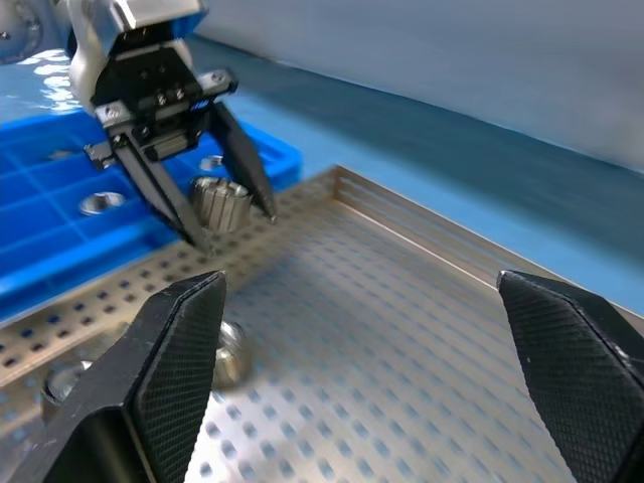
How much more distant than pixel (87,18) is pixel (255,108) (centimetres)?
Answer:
37.8 cm
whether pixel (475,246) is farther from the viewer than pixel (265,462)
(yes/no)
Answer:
yes
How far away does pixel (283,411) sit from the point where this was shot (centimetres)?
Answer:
23.4 cm
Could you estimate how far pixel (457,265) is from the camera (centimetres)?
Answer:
34.1 cm
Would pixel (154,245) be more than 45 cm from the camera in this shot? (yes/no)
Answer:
no
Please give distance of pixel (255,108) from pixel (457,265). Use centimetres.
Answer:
38.7 cm
